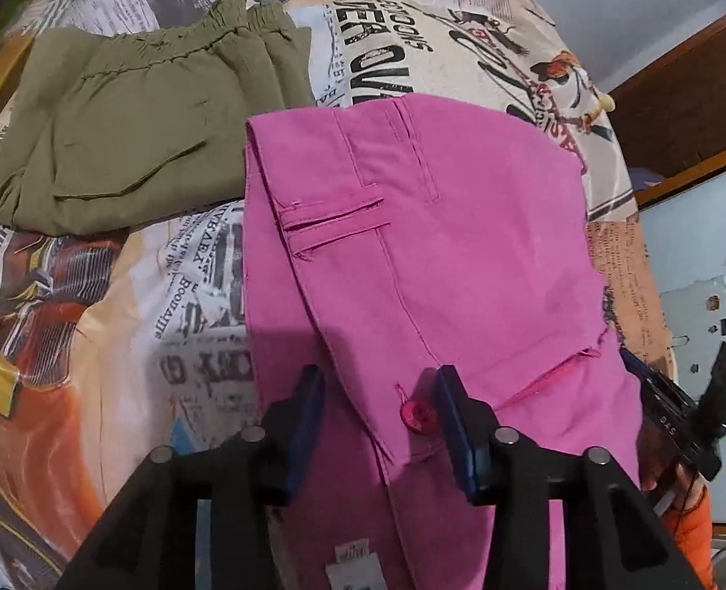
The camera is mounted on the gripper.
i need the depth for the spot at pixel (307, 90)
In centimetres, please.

17.1

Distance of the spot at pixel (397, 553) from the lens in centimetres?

8.3

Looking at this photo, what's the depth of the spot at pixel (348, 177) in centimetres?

14.0

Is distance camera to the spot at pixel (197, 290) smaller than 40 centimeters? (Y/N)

Y

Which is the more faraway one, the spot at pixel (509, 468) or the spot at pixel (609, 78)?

spot at pixel (609, 78)

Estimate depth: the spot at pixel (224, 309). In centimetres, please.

14.9

